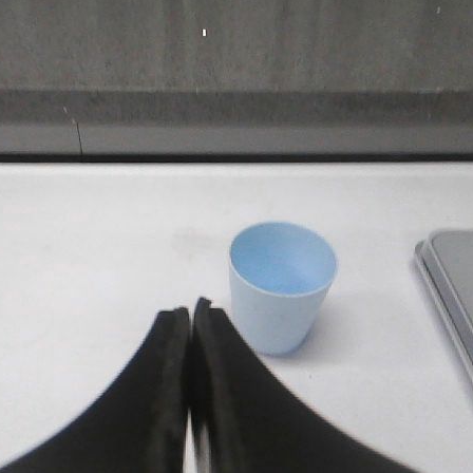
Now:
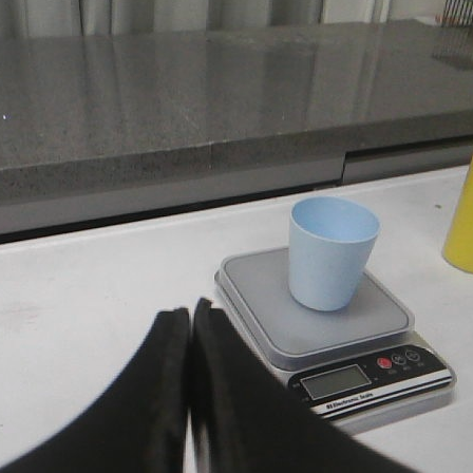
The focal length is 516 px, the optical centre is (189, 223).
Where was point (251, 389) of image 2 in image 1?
on the gripper
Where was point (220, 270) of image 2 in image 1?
[424, 243]
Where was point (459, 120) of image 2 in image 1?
out of view
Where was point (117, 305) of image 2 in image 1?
hidden
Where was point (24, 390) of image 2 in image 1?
hidden
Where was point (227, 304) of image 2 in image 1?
[427, 285]
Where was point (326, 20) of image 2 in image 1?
out of view
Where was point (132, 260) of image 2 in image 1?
[316, 210]
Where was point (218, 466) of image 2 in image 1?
on the gripper
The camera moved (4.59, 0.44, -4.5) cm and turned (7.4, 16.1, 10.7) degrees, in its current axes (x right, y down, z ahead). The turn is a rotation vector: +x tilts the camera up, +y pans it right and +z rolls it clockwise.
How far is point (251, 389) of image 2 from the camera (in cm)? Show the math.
In image 1: it moves with the camera, so can't triangulate
Depth by eye ≈ 8.2 cm
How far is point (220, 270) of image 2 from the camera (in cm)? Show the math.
In image 1: (424, 243)
Lens distortion: small
With the camera's turn undone = (424, 243) rotated by (-7.4, -16.1, -10.7) degrees = (272, 278)
Disparity in x = 272 - 220 = 52 px
Pixels from centre = 272 - 189 = 83 px
Depth = (focal length · move right - pixels from centre · move ahead) / disparity = (516 · 4.59 - 83 · (-4.5)) / 52 = (2368.44 - (-373.5)) / 52 = 2741.94 / 52 = 52.7 cm
